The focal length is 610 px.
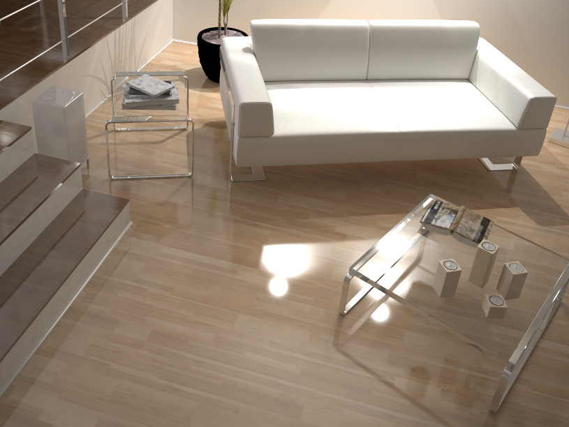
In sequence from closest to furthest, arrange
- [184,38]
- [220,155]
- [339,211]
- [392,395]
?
1. [392,395]
2. [339,211]
3. [220,155]
4. [184,38]

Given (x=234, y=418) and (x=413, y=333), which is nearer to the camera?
(x=234, y=418)

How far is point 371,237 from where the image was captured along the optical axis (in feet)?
10.4

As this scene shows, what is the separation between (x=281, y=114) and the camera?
10.8 feet

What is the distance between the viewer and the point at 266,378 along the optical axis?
8.08 feet

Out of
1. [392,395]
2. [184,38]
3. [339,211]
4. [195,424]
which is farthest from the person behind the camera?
[184,38]

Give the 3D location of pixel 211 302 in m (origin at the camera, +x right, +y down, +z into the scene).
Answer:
(-0.32, 0.38, 2.73)

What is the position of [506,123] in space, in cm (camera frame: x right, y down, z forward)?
(125, -51, 345)

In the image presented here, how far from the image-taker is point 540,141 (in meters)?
3.51

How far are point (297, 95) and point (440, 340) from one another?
60.7 inches

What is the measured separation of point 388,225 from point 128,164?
1.49 m

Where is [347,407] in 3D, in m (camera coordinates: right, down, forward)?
(0.23, 0.70, 2.40)

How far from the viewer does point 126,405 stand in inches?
91.3

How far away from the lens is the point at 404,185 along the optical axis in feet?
11.7

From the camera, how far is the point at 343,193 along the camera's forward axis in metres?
3.45

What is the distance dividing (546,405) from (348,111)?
1.67m

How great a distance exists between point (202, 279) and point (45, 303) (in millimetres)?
684

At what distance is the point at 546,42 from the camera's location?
428 centimetres

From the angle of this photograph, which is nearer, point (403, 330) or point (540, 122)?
point (403, 330)

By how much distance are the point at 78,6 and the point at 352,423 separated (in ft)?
11.1

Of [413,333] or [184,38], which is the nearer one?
[413,333]

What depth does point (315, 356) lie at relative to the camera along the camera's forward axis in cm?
256

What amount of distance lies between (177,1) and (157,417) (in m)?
3.48
